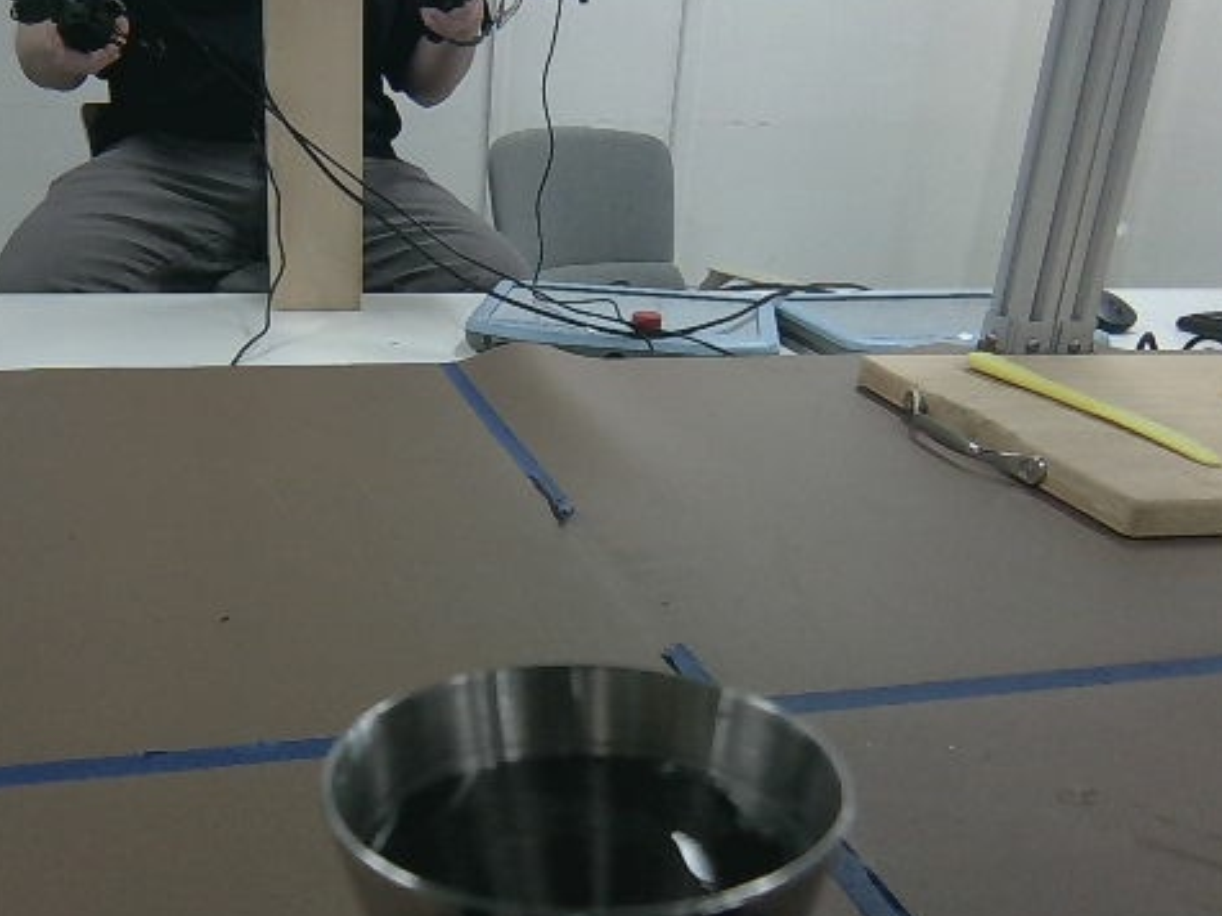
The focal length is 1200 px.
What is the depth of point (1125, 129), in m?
0.715
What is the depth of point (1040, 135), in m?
0.713
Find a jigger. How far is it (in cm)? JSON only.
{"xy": [587, 847], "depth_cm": 12.3}
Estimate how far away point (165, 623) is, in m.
0.399
